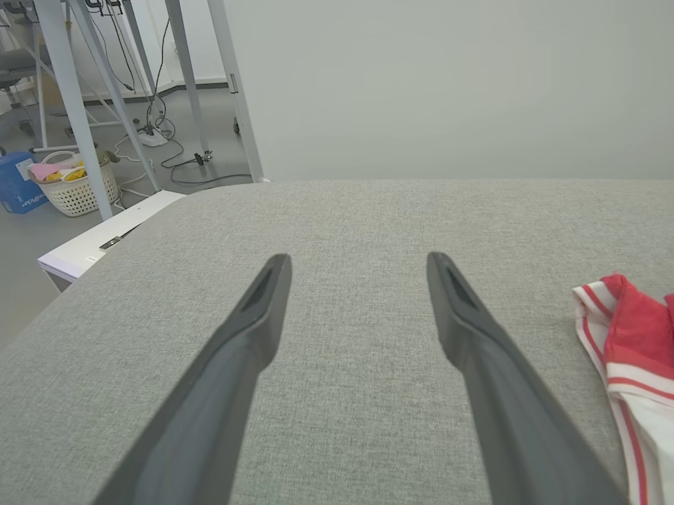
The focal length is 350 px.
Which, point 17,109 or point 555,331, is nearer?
point 555,331

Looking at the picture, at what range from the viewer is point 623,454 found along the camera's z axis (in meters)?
0.162

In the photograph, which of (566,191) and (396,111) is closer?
(566,191)

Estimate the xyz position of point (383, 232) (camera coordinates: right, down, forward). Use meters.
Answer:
(0.046, -0.020, 0.326)

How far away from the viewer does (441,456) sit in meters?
0.174

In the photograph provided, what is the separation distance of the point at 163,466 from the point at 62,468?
8.19 inches

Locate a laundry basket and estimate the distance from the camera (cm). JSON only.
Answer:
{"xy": [75, 189], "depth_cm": 121.8}

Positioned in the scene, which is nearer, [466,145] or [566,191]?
[566,191]

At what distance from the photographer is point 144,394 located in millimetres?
223

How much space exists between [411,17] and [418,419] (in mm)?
560

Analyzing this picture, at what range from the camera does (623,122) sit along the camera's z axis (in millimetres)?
527

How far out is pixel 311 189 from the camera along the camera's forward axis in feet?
1.425

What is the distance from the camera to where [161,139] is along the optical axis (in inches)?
73.08

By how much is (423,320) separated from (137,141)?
136.6cm

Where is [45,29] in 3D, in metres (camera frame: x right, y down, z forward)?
(-0.698, -0.534, 0.780)

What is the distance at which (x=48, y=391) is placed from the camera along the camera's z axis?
0.771 ft

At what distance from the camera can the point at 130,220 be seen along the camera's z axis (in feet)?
2.737

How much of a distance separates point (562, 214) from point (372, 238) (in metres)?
0.186
